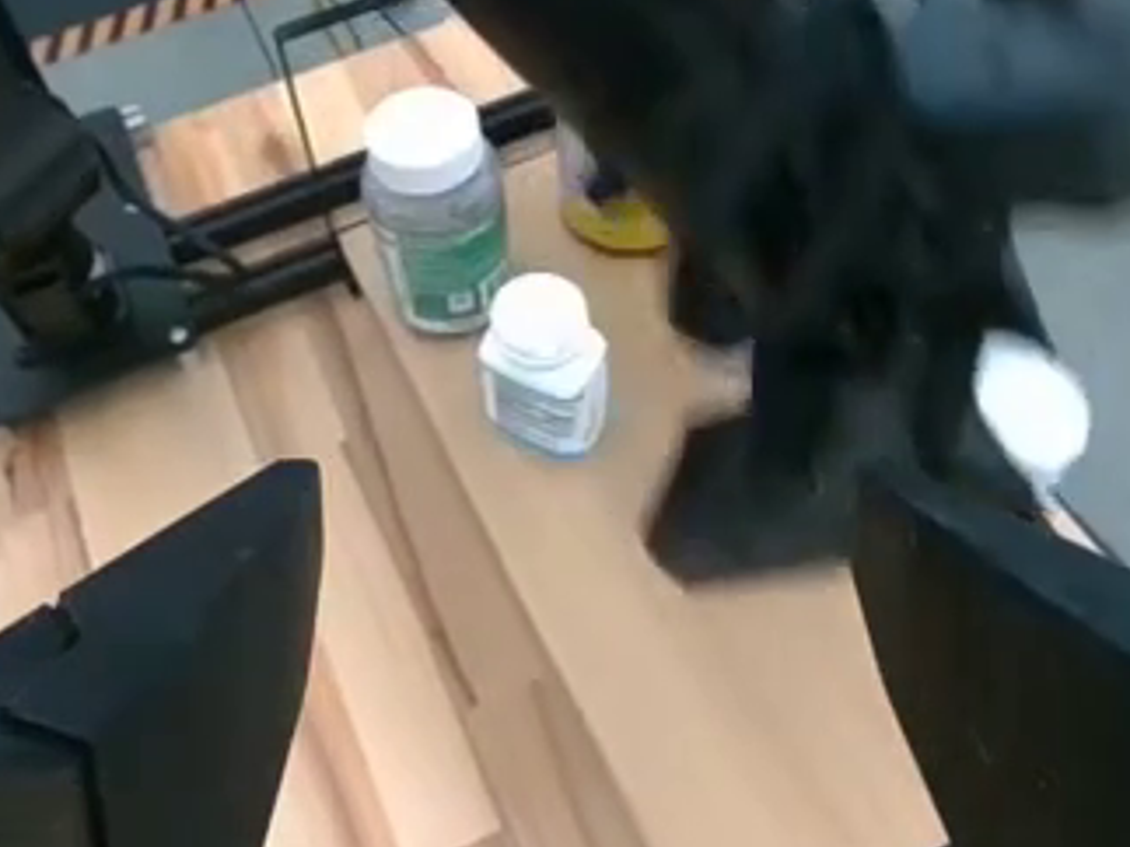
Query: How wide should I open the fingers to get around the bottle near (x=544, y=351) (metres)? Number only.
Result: 0.05
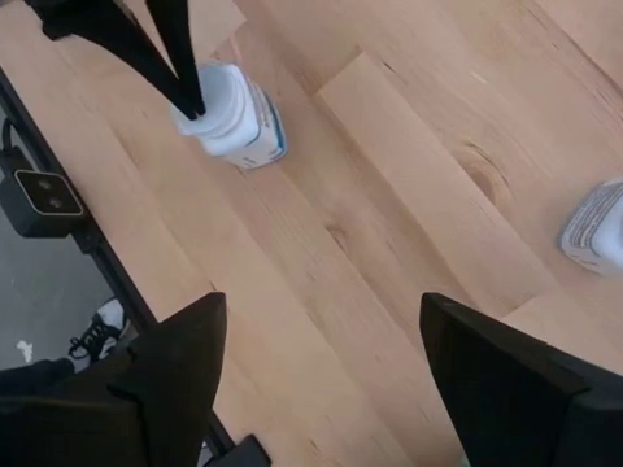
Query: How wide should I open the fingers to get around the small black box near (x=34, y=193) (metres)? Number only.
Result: 0.05
